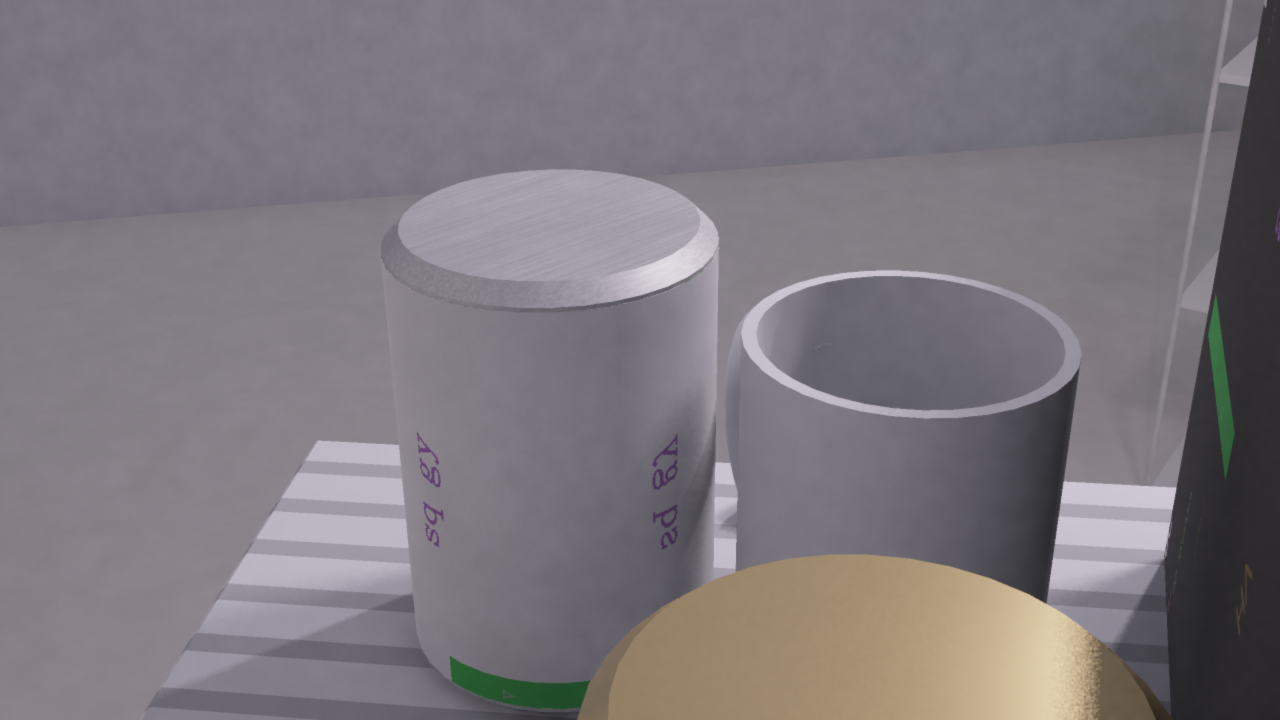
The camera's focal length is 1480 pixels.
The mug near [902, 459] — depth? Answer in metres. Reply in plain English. The mug near [902, 459] lies at roughly 0.27 m from the camera.
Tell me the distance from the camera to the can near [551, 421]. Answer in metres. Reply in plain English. The can near [551, 421] has a depth from the camera of 0.31 m.
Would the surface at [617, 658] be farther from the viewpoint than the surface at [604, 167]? no
